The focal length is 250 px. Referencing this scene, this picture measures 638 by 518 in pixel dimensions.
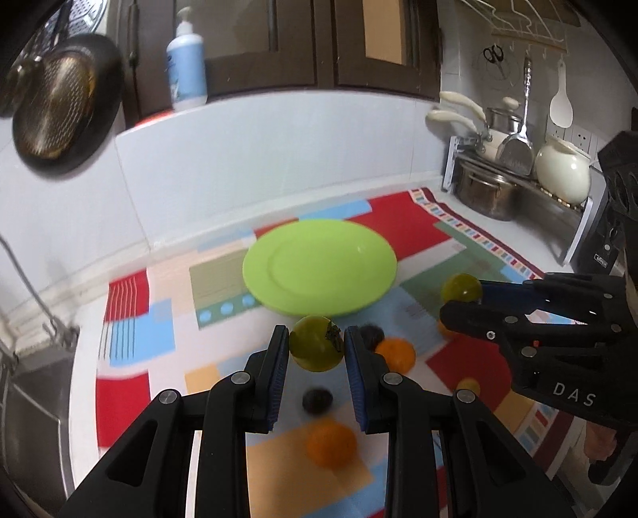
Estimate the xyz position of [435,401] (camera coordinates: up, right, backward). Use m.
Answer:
(-0.044, 0.040, -0.067)

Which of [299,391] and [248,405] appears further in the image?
[299,391]

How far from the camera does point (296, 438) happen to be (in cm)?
17.7

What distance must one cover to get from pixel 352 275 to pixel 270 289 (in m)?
0.112

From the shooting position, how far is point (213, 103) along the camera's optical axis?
277mm

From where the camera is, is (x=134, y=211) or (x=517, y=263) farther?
(x=517, y=263)

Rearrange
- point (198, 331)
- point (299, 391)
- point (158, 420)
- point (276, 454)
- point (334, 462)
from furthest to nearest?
point (198, 331) → point (299, 391) → point (276, 454) → point (334, 462) → point (158, 420)

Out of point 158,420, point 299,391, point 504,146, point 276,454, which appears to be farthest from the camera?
point 504,146

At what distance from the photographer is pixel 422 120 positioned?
453 mm

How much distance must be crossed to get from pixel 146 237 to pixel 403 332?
41.2cm

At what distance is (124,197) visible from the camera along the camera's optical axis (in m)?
0.282

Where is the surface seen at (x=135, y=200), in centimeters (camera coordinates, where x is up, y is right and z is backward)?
(11.0, -28.2, -29.5)

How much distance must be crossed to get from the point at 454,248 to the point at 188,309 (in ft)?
1.430

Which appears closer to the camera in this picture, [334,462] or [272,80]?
[334,462]

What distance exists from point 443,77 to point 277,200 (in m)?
0.591

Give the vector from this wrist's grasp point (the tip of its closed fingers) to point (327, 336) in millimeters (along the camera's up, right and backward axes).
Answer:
(4, 5, 19)

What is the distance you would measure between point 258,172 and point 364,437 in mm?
394

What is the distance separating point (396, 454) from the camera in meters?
0.046

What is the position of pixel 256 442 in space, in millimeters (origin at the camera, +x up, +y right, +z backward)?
(-151, -52, -173)

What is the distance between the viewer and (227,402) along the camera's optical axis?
0.208ft

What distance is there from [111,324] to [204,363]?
179mm

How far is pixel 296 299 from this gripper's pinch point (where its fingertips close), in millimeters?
163

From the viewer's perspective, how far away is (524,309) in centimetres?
10.9

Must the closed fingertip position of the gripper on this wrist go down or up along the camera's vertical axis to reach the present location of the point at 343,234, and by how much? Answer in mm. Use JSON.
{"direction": "up", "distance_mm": 94}

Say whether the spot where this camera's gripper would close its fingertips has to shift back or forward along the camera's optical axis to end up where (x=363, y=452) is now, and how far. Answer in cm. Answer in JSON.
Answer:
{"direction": "forward", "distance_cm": 3.3}

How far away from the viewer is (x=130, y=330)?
26.3 centimetres

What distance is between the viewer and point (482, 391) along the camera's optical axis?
0.190 m
